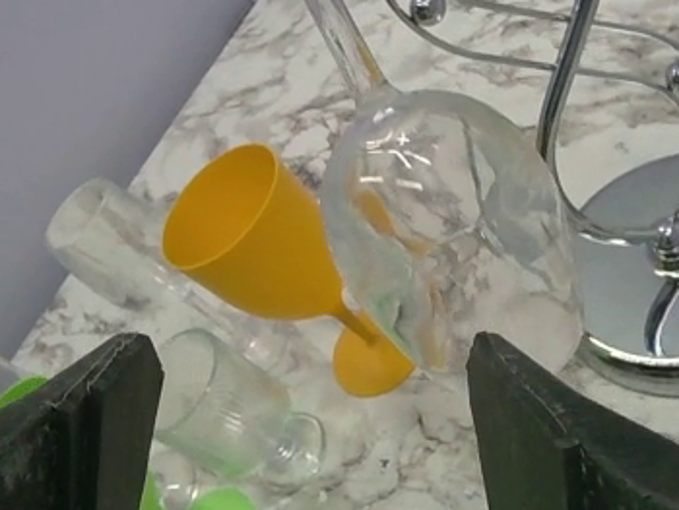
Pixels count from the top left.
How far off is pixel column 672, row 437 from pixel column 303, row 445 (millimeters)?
~231 millimeters
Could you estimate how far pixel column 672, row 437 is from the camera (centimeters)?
~37.2 centimeters
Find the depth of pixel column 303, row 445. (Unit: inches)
~19.8 inches
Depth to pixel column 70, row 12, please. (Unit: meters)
~0.866 meters
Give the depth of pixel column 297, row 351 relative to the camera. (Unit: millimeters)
~560 millimeters
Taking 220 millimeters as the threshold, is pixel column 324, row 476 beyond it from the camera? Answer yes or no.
yes
